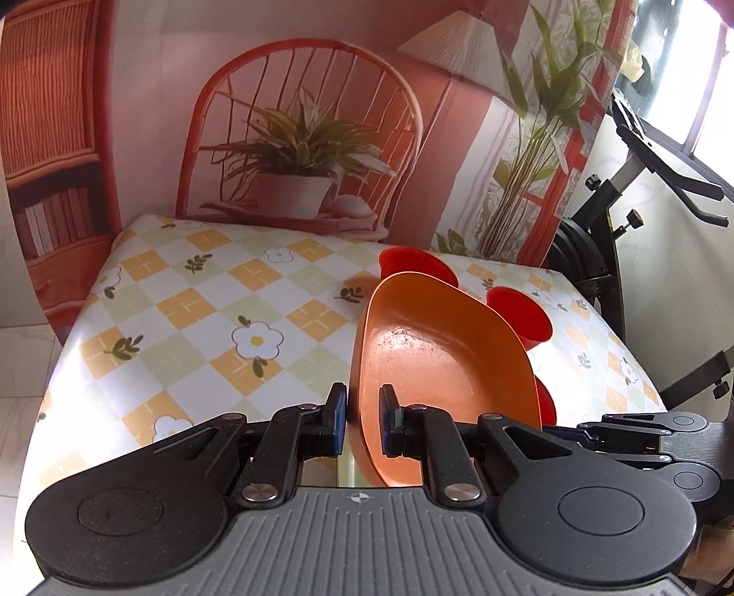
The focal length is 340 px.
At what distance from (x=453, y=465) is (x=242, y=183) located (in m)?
0.589

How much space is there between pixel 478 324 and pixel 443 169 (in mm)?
520

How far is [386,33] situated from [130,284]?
52.2 centimetres

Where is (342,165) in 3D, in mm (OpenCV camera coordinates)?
(-32, -261, 585)

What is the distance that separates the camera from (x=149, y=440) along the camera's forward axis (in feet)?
0.809

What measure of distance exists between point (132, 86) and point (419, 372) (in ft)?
1.727

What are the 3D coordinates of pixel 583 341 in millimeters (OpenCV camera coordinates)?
(425, 60, 549)

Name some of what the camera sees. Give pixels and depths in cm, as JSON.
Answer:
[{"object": "exercise bike", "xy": [603, 205], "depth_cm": 78.1}, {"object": "flowered cloth", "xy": [192, 312], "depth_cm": 36.9}, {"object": "plate", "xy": [413, 349], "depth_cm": 21.4}]

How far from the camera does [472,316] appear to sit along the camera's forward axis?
0.230 meters

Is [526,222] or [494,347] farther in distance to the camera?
[526,222]

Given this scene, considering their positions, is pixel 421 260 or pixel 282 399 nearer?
pixel 282 399

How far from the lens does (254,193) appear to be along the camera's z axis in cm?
57.3

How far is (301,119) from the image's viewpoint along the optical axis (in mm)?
489

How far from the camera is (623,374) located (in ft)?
1.669

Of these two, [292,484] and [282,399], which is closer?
[292,484]

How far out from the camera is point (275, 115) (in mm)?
467

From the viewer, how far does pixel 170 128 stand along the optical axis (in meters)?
0.412

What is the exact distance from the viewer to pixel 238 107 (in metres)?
0.432
